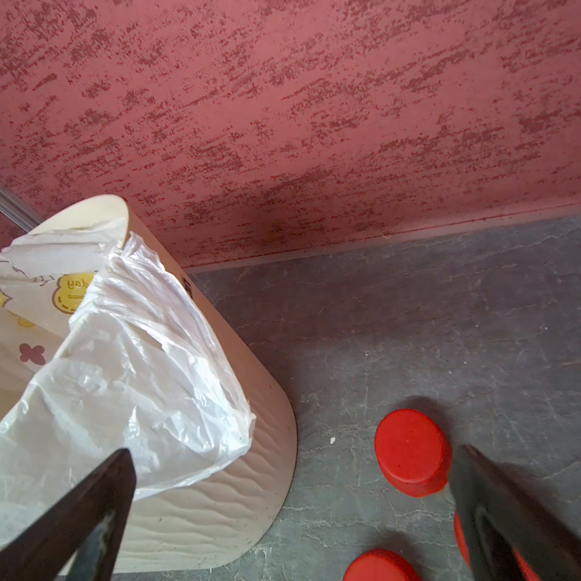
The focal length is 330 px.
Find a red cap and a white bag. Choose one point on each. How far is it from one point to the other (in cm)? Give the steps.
Red cap: pixel (412, 446), depth ≈ 30.7 cm
White bag: pixel (135, 386), depth ≈ 17.4 cm
Gap across the image ≈ 21.9 cm
Depth gap = 30.7 − 17.4 = 13.3 cm
Straight-line distance = √(gap across the image² + depth gap²) = √(21.9² + 13.3²) = 25.6 cm
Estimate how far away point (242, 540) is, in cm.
32.2
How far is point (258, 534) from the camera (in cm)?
33.9
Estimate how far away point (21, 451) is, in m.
0.147
